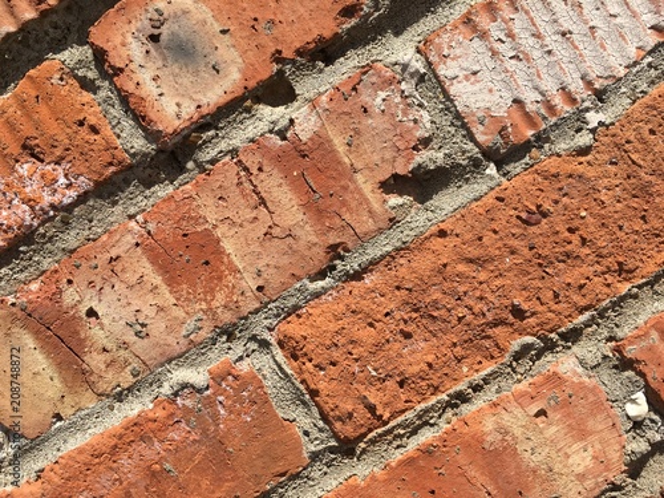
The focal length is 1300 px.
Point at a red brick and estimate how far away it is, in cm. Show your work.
Location: (223, 242)
Endpoints: (44, 413), (418, 114)
Size in the image = √((418 − 44)² + (413 − 114)²) = 479 px
Actual size ≈ 22.0 cm
Distance = focal length × actual size / size in the image = 1300 × 22.0 / 479 = 59.7 cm
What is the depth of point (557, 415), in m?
0.594
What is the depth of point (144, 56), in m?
0.584
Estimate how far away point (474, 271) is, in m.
0.589
